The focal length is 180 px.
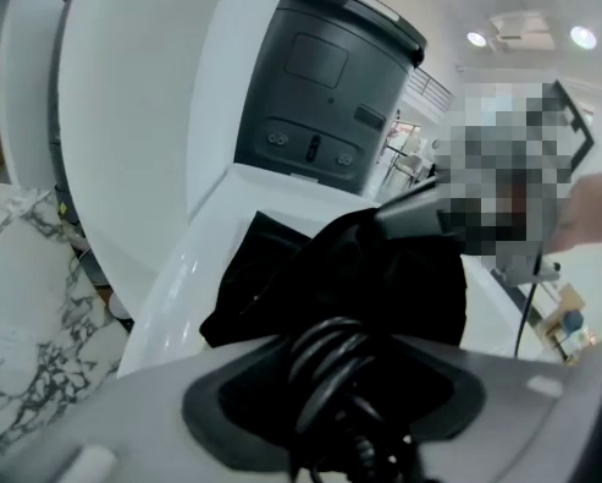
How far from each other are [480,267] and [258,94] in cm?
83.6

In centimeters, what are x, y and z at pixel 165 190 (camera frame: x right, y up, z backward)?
(-16.8, 6.3, -20.4)

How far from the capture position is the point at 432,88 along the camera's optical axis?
12.065 feet

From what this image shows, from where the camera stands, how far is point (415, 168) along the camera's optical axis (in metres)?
2.973

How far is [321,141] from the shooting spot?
21.75 inches

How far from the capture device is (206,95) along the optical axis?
171mm

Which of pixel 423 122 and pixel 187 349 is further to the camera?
pixel 423 122

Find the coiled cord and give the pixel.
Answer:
(325, 358)

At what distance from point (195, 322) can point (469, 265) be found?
642mm

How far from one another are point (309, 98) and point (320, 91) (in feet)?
0.130

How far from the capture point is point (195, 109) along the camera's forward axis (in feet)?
0.527

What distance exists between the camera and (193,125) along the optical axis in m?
0.170

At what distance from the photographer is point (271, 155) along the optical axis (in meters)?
0.564

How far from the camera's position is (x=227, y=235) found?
0.751 feet

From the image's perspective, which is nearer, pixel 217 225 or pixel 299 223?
pixel 217 225

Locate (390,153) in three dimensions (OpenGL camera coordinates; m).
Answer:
(1.873, 1.931, -3.484)

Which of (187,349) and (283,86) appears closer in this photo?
(187,349)

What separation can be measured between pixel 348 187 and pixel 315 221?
1.287ft
